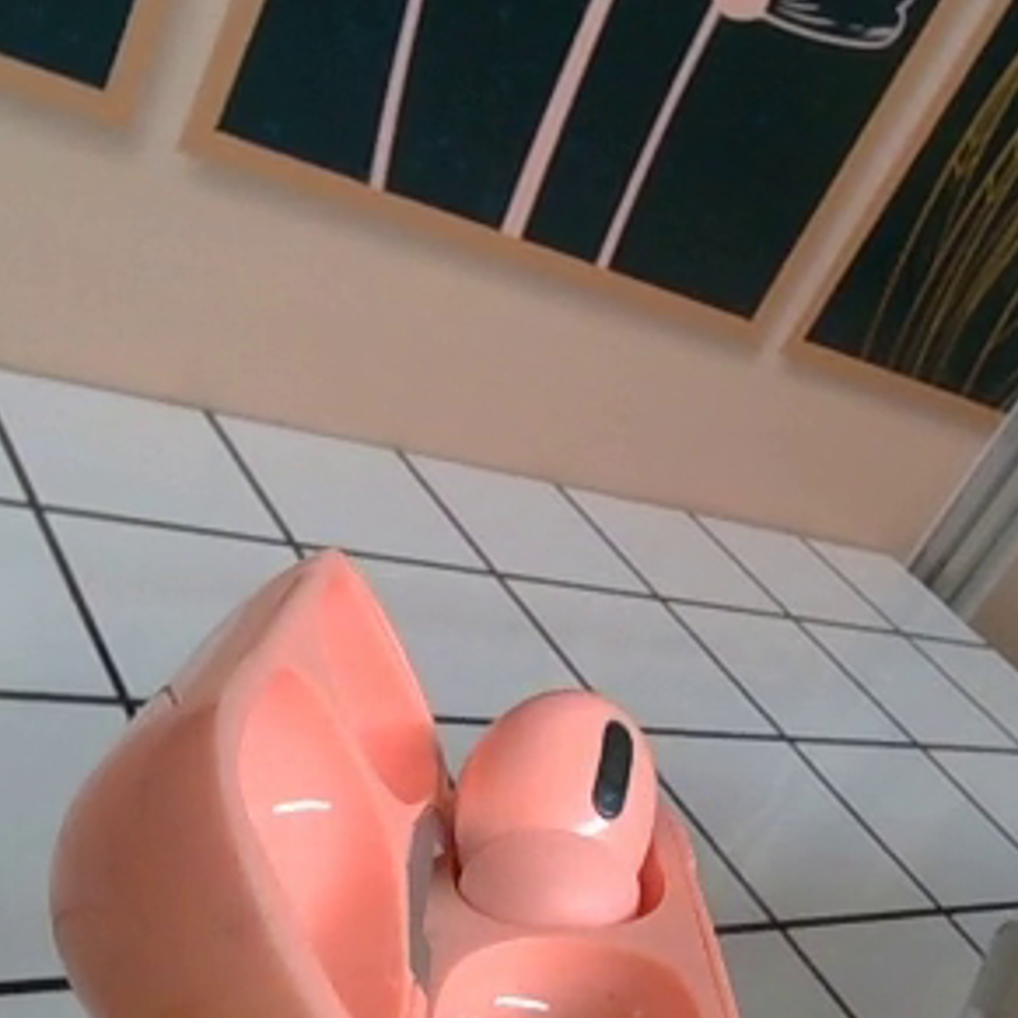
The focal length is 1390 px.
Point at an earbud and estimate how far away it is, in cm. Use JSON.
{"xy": [561, 781], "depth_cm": 9.6}
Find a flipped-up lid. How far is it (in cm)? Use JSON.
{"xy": [232, 851], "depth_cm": 6.2}
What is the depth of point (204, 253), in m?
0.539
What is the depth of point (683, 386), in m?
0.715
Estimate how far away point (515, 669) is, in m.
0.522
